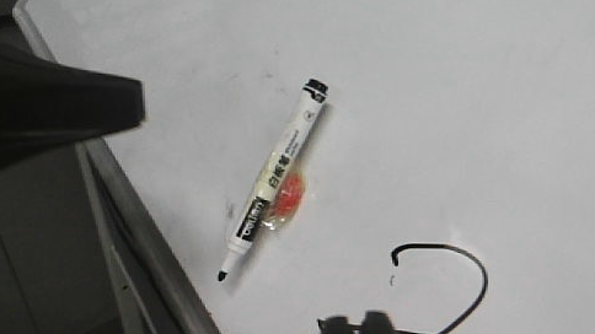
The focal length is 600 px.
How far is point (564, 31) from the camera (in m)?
0.301
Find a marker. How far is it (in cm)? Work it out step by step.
Position in the image: (314, 92)
Endpoints: (219, 278), (320, 82)
Size in the image = √((320 - 219)² + (278 - 82)²) = 220 px
True size ≈ 13.7 cm
Depth = focal length · true size / size in the image = 600 · 13.7 / 220 = 37.4 cm
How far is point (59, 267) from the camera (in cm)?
115.3
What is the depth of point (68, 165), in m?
1.028
